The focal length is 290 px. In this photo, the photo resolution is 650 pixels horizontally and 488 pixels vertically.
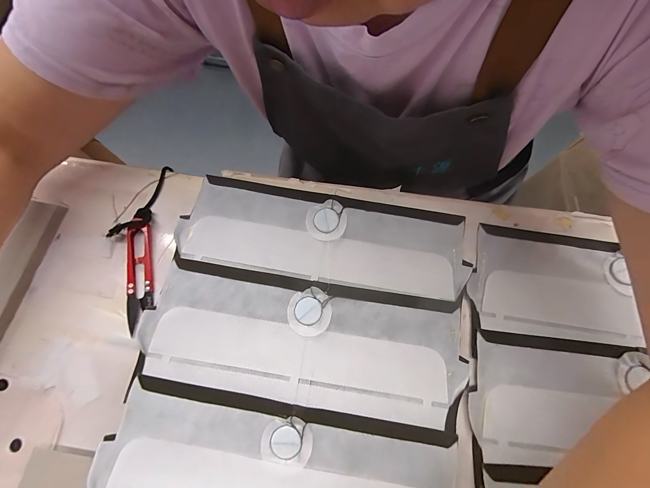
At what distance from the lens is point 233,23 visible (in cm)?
22.2

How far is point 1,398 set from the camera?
0.231m

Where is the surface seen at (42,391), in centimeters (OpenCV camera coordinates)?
(-22.8, 11.9, 23.3)

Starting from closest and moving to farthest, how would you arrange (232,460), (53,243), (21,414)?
(232,460) → (21,414) → (53,243)

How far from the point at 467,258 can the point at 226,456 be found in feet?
0.770

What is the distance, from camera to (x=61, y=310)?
0.253 meters

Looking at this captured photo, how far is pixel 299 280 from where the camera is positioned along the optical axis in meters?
0.232

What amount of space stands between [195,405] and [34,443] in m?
0.137

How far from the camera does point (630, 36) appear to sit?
0.140m

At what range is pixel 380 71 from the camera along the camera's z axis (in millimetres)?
197

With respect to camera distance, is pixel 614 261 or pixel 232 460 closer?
pixel 232 460

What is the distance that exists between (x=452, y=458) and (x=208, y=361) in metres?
0.186

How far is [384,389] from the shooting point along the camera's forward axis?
21.4cm

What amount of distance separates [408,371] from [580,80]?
213 mm

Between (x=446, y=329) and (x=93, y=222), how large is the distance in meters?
0.333

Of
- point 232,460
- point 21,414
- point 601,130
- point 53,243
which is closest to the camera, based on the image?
point 601,130

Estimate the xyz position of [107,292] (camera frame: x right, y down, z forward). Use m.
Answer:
(-0.194, 0.043, 0.258)

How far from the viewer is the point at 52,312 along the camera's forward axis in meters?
0.252

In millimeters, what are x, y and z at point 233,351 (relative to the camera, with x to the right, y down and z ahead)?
(-70, 82, 220)

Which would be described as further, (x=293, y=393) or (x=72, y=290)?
(x=72, y=290)

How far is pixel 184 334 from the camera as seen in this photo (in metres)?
0.222

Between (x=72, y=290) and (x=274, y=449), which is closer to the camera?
(x=274, y=449)

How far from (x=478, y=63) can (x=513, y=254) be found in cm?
15.0
